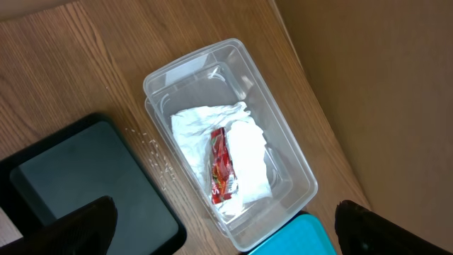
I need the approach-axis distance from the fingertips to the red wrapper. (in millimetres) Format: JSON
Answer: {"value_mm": 258}
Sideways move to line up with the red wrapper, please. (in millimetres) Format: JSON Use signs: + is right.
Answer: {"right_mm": -7}
